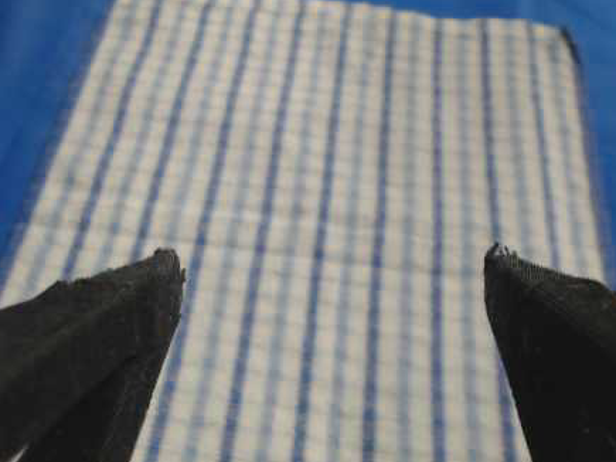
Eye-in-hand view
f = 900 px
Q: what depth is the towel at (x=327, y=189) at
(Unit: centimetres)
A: It's 44cm away.
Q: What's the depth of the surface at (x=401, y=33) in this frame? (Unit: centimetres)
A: I'd estimate 53cm.
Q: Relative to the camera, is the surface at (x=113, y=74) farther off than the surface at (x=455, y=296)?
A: Yes
